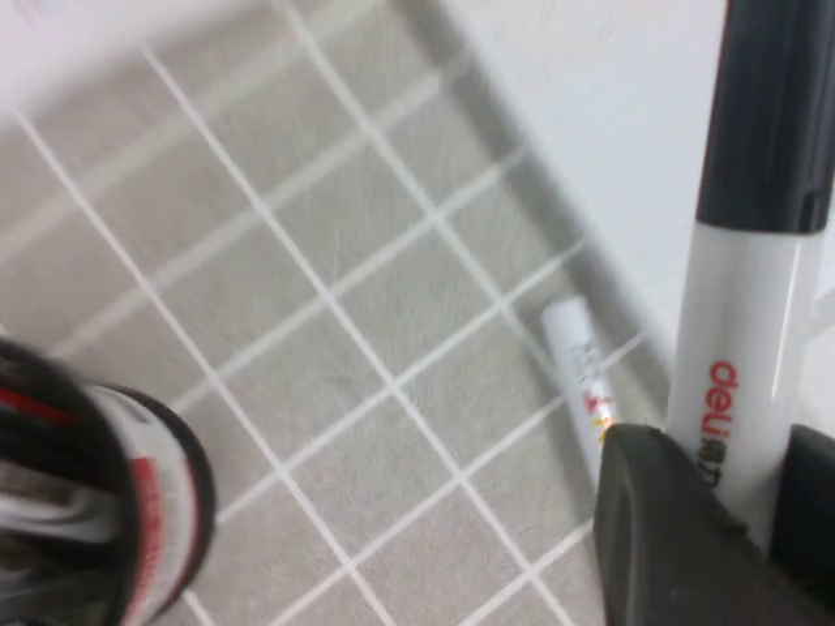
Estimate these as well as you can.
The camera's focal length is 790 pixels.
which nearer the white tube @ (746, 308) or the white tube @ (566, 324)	the white tube @ (746, 308)
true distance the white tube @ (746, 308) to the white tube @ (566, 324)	18.6 centimetres
